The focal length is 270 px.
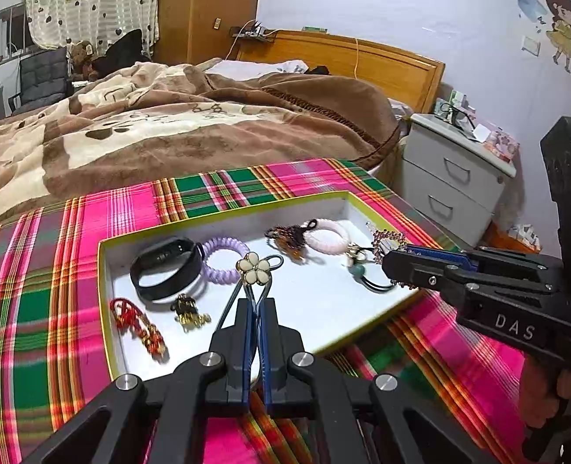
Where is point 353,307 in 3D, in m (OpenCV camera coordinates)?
(0.060, 0.065, 0.225)

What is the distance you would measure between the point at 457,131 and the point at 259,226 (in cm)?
88.3

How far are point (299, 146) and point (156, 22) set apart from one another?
7.257 feet

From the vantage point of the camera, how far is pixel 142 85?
37.39 inches

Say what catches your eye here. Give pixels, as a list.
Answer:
- cream flower hair tie (253,270)

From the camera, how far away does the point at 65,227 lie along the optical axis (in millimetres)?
233

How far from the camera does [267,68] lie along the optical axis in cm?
133.3

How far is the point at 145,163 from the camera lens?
48.5cm

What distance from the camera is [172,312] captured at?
190mm

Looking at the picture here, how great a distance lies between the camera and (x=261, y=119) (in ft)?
2.557

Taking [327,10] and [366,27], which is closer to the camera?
[366,27]

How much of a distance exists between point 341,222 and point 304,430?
23.8 cm

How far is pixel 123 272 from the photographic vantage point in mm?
206

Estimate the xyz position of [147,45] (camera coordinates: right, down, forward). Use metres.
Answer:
(-1.176, -1.695, 1.742)

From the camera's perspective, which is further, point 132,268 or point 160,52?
point 160,52

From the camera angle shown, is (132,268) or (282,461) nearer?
(282,461)

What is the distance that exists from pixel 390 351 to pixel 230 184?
0.276m

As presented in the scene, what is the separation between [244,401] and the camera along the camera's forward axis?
0.205 ft
